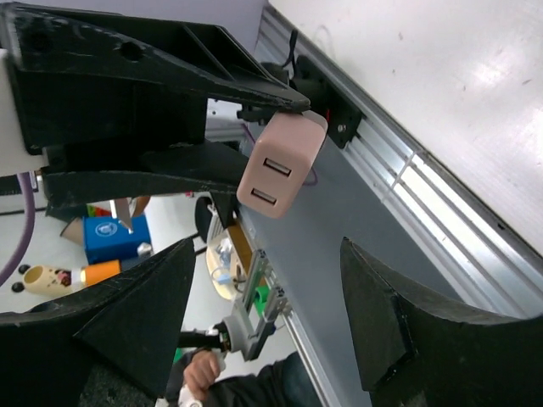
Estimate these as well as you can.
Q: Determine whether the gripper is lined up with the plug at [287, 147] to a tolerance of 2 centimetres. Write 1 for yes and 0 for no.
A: 0
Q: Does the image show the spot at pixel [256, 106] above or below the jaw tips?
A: above
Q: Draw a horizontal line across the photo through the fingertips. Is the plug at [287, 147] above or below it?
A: above
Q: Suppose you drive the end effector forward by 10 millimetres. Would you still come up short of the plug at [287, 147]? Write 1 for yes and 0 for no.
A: 1
